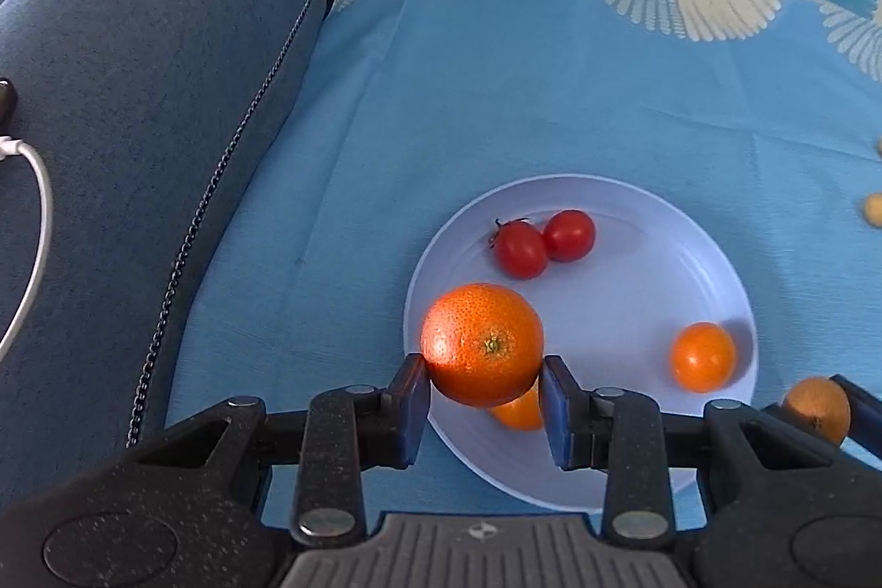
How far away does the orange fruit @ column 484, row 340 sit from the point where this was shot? Somewhere near 13.6 cm.
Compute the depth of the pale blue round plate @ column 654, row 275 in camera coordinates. It's about 31.2 cm away.
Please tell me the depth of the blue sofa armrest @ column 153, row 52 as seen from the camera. Its depth is about 23.6 cm.
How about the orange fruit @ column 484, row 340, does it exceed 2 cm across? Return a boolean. true
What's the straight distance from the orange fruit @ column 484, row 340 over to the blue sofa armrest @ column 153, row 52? I get 24.3 cm.
